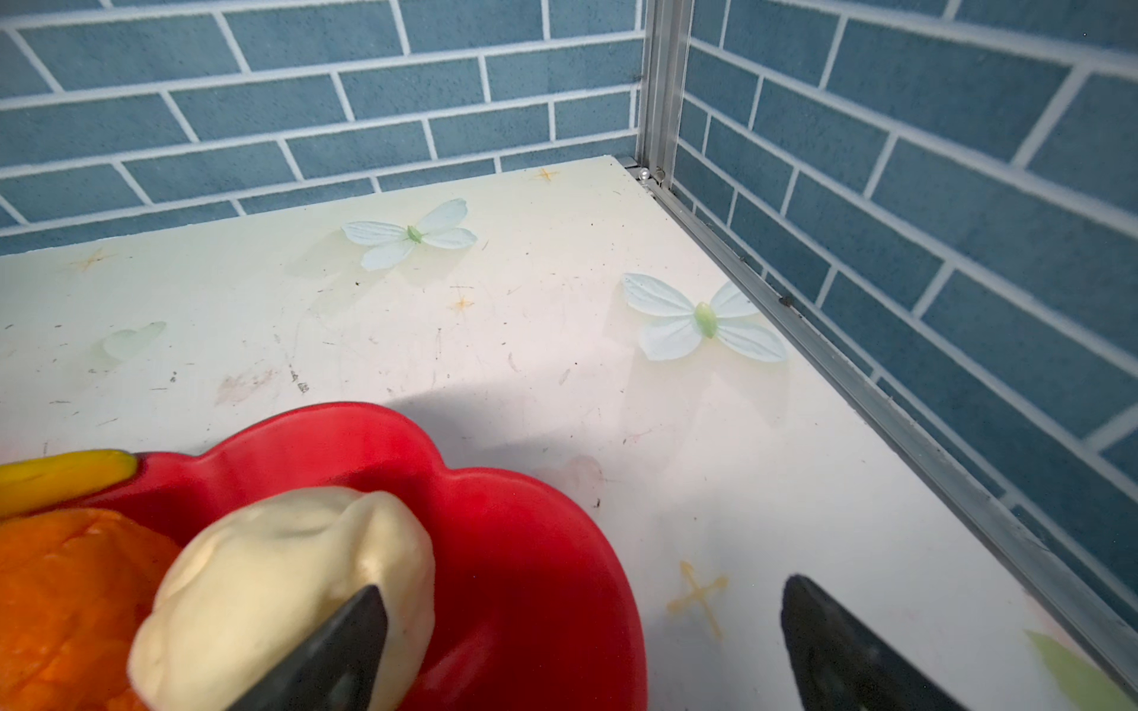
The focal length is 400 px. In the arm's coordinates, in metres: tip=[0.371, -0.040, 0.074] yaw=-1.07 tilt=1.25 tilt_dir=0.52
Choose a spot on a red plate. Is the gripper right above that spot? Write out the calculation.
Red plate: at (495, 537)
Spot straight below the gripper: (578, 628)
Offset right in the image ≈ -0.026 m
Offset up in the image ≈ 0.025 m
Image right, in the arm's axes = (cos(yaw), sin(yaw)) = (cos(-1.07), sin(-1.07)) = (0.480, -0.877)
Image up, in the arm's axes = (-sin(yaw), cos(yaw)) = (0.877, 0.480)
Move = offset right * image right + offset up * image up = -0.026 * (0.480, -0.877) + 0.025 * (0.877, 0.480) = (0.009, 0.035) m
Target = tip + move = (0.371, -0.040) + (0.009, 0.035) = (0.380, -0.005) m
Length of the move = sqrt(0.009^2 + 0.035^2) = 0.036 m
Lined up (within 0.02 m)? 0.036 >= 0.02, so no
